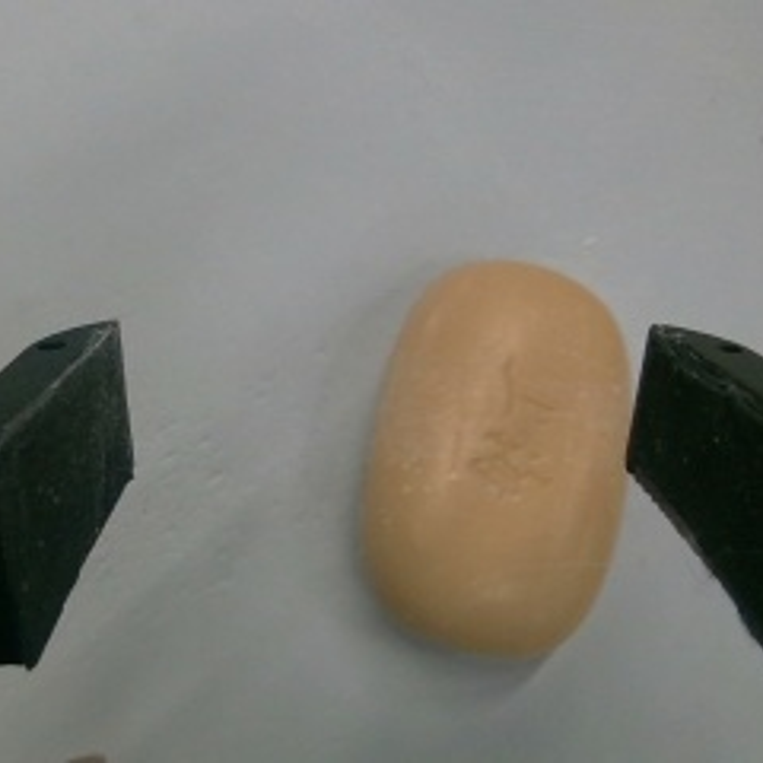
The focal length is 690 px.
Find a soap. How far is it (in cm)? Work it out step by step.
Position in the image: (494, 459)
Opposite edges: (461, 650), (538, 267)
Size in pixels = sqrt((538 - 461)**2 + (650 - 267)**2) = 391 px
Real size ~ 9.1 cm
Depth = focal length * real size / size in pixels = 690 * 9.1 / 391 = 16.1 cm
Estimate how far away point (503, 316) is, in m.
0.16
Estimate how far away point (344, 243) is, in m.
0.19
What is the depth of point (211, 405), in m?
0.18
